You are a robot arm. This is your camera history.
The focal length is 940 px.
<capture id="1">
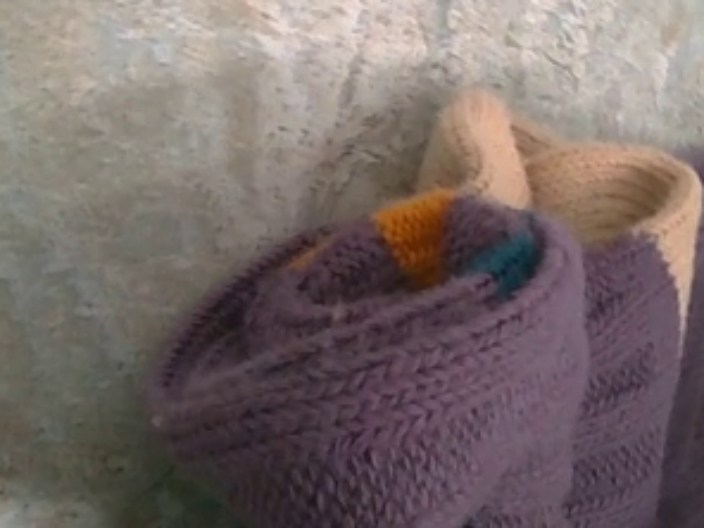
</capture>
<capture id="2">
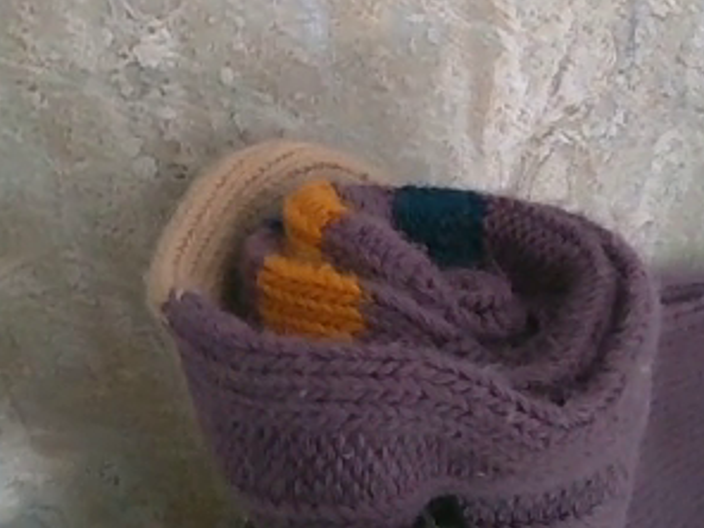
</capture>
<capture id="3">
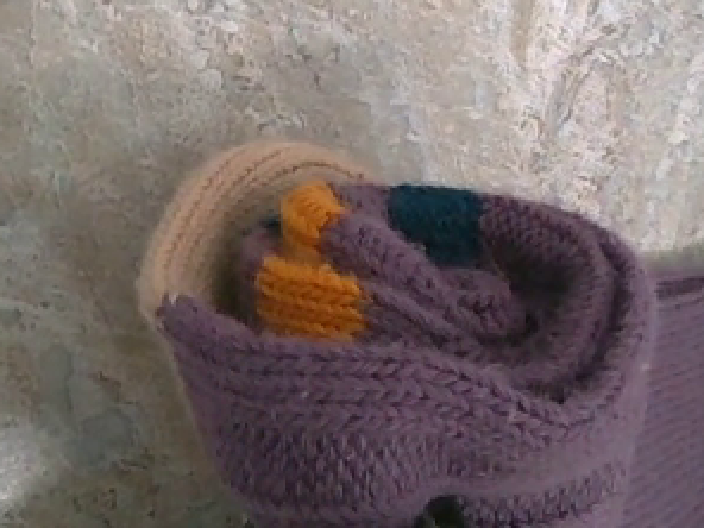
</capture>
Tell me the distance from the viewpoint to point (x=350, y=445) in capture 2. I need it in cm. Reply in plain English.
That's 7.7 cm.
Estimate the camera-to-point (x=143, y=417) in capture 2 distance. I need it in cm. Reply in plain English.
Roughly 10.2 cm from the viewpoint.
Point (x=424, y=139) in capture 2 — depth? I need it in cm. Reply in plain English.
I'd estimate 12.3 cm.
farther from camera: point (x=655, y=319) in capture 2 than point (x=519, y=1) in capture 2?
No.
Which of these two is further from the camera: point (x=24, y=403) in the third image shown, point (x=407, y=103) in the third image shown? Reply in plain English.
point (x=407, y=103) in the third image shown
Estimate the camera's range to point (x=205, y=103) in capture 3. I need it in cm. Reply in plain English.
About 10.3 cm.
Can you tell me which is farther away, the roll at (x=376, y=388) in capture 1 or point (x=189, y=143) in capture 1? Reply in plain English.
Point (x=189, y=143) in capture 1 is deeper.
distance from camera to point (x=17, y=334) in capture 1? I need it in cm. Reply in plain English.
Its depth is about 8.6 cm.
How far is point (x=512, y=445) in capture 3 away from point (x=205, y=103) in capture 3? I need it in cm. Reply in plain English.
Best guess: 4.9 cm.
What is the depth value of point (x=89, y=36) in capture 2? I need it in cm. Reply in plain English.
That's 9.3 cm.
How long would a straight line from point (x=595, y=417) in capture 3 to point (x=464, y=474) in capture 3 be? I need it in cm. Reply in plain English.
About 1.4 cm apart.
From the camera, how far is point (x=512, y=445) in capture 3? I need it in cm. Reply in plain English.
8.5 cm.
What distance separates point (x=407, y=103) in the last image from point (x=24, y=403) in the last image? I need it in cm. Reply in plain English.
It's about 5.9 cm.
